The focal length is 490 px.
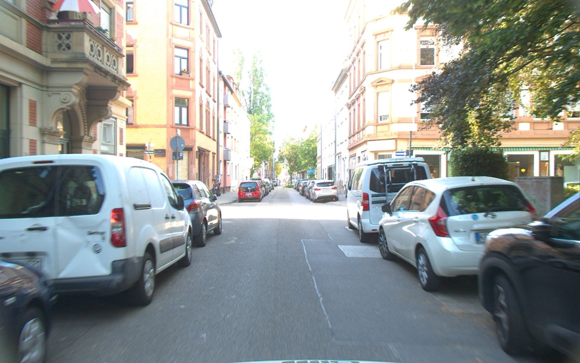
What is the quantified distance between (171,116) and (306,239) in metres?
22.9

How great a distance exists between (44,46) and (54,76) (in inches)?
28.2

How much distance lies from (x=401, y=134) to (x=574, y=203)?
28.0 m

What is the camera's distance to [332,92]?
187 ft

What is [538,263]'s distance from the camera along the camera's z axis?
12.9 ft

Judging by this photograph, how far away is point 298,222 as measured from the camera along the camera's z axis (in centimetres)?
1710

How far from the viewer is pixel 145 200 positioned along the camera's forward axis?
6.15m

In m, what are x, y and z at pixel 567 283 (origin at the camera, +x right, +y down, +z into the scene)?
(2.05, 0.72, 3.59)

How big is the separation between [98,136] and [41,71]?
3986mm

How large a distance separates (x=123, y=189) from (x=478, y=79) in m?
8.45

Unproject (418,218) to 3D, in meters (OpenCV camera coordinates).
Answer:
(1.94, 0.53, 7.36)

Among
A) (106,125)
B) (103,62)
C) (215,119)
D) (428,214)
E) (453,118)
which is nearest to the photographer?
(428,214)

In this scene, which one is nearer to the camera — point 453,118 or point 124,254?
point 124,254

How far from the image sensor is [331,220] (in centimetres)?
1802

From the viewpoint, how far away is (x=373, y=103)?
32.8 metres

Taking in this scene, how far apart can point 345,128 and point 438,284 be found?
3979 centimetres

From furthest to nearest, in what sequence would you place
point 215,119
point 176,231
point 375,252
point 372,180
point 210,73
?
point 215,119 > point 210,73 > point 372,180 > point 375,252 > point 176,231

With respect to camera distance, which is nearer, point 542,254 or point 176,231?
point 542,254

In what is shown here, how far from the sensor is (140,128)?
1291 inches

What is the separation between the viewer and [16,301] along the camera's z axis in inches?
134

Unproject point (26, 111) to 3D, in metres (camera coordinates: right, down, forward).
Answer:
(-6.21, -1.57, 11.57)

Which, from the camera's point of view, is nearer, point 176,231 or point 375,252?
point 176,231

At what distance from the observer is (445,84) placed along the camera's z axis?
12.7 meters
